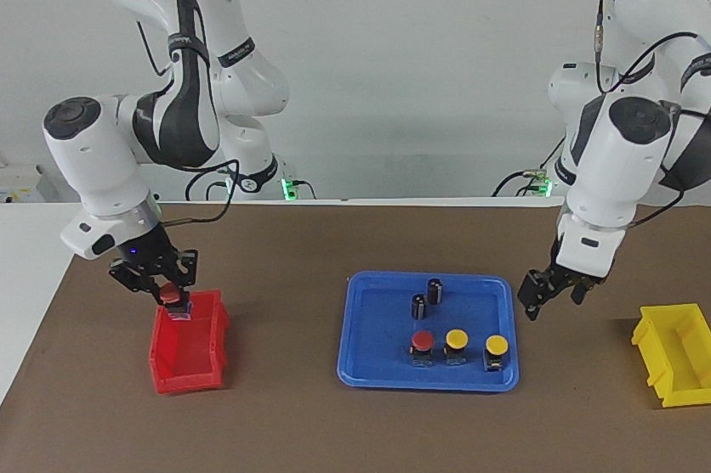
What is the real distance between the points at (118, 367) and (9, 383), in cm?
18.9
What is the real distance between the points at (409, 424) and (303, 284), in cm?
38.4
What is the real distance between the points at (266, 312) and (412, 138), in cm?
103.6
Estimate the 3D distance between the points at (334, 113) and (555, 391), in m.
1.240
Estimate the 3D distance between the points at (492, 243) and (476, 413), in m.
0.416
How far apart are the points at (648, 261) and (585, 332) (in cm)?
24.8
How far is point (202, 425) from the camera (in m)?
0.916
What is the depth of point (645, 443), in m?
0.905
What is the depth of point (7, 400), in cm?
93.0
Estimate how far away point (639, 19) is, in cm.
71.4
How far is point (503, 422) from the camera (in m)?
0.929
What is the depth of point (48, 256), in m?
1.129
